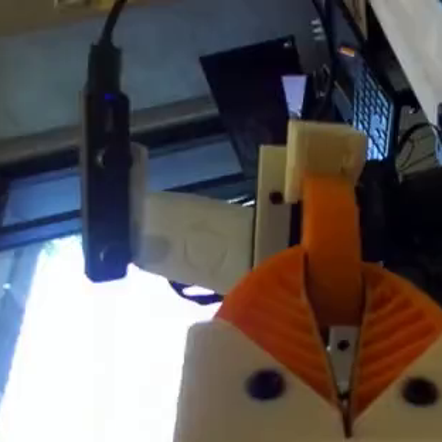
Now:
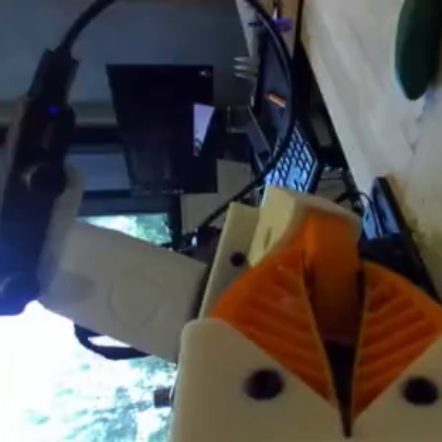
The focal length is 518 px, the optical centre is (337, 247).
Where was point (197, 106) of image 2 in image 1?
[286, 79]
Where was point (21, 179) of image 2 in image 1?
[96, 161]
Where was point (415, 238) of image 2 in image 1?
out of view
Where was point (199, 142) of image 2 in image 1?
[294, 114]
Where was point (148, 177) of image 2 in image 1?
[254, 157]
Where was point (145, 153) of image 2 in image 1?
[247, 134]
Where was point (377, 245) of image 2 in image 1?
out of view
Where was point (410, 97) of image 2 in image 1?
out of view
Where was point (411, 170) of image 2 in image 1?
out of view
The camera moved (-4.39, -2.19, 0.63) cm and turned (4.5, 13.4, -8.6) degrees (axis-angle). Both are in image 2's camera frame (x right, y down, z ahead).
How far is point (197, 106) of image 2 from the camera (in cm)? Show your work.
In image 1: (286, 79)
Lens distortion: small
Without the rotation = (286, 79) rotated by (-4.5, -13.4, 8.6) degrees = (186, 101)
Disparity in x = 186 - 197 = -11 px
Pixels from centre = 186 - 337 = -151 px
Depth = (focal length × move right - pixels from centre × move ahead) / disparity = (518 × (-4.39) - (-151) × 0.63) / (-11) = (-2274.02 - (-95.13)) / (-11) = -2178.89 / (-11) = 198.1 cm
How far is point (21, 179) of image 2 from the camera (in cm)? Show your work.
In image 1: (96, 161)
Lens distortion: small
Without the rotation = (96, 161) rotated by (-4.5, -13.4, 8.6) degrees = (-52, 143)
Disparity in x = -52 - 21 = -73 px
Pixels from centre = -52 - 337 = -389 px
Depth = (focal length × move right - pixels from centre × move ahead) / disparity = (518 × (-4.39) - (-389) × 0.63) / (-73) = (-2274.02 - (-245.07)) / (-73) = -2028.95 / (-73) = 27.8 cm
